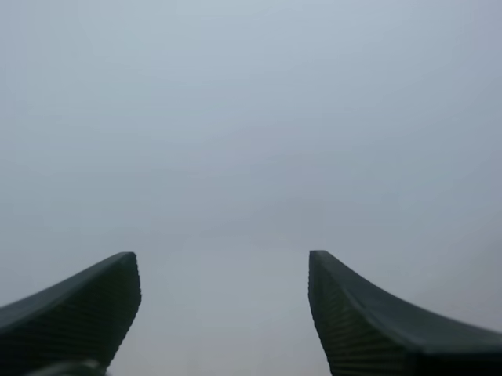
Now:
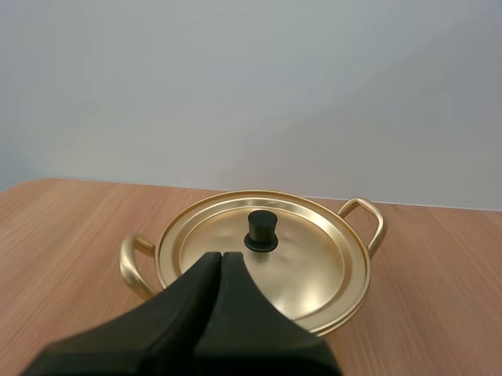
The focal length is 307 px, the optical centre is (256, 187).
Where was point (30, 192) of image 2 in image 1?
out of view
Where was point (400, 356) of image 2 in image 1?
out of view
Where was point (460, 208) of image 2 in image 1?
out of view
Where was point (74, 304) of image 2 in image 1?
out of view
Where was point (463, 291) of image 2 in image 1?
out of view
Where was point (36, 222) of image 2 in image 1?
out of view
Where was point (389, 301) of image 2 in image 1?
out of view
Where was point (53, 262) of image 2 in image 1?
out of view
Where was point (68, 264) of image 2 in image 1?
out of view
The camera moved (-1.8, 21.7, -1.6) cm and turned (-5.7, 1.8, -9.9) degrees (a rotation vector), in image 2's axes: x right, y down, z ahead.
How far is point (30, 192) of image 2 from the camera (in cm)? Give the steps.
Match in image 1: out of view, so can't triangulate
Estimated depth ≈ 41.4 cm
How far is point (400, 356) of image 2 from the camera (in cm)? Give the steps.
Match in image 1: out of view, so can't triangulate
Estimated depth ≈ 24.1 cm
